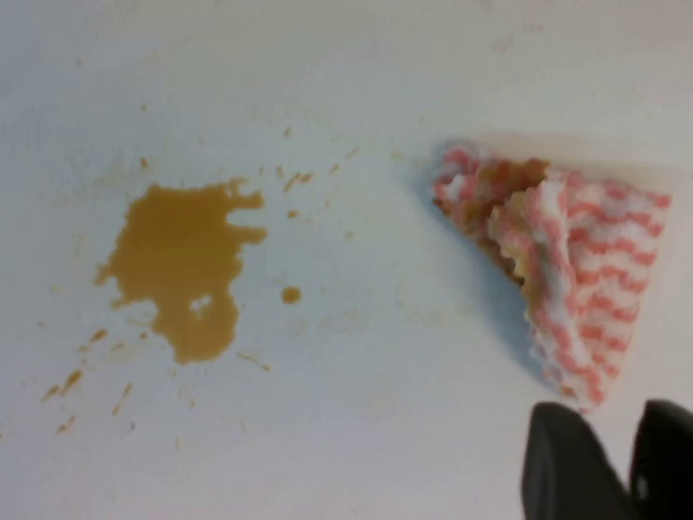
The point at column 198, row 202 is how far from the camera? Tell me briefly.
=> Roughly 403 mm.
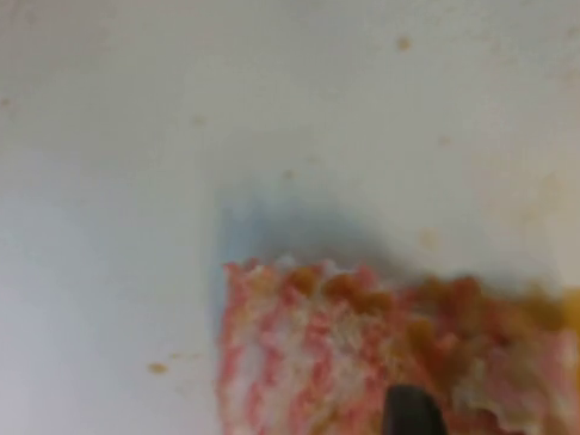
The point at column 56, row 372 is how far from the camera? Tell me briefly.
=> Roughly 238 mm.
